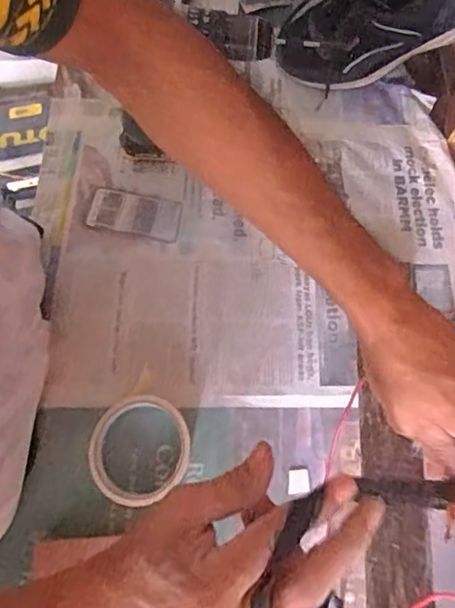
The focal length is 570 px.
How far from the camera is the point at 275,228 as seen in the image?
0.37 meters

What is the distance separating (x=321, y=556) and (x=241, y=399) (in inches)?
10.40

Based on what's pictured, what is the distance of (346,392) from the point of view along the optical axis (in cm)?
60.8

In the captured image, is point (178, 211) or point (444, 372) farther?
point (178, 211)

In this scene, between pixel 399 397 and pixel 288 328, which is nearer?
pixel 399 397

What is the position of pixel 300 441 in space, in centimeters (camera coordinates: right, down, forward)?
(7.4, 12.4, 59.9)

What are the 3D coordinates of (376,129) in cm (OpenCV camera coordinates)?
(18.8, -21.9, 67.6)

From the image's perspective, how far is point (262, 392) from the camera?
0.60 metres

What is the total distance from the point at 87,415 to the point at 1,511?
6.63 inches

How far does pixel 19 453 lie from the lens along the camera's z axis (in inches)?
18.49

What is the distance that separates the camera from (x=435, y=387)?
1.197ft

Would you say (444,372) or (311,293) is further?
(311,293)

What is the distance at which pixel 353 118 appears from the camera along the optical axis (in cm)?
68.1

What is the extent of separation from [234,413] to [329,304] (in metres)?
0.15

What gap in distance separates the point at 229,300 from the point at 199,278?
41mm

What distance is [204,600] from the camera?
0.34m

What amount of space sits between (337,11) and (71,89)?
1.113 ft

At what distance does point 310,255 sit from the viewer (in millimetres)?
371

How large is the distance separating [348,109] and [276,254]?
0.22m

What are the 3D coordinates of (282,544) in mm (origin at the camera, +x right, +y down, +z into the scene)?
(32, 124, 349)

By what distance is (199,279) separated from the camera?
0.63 meters
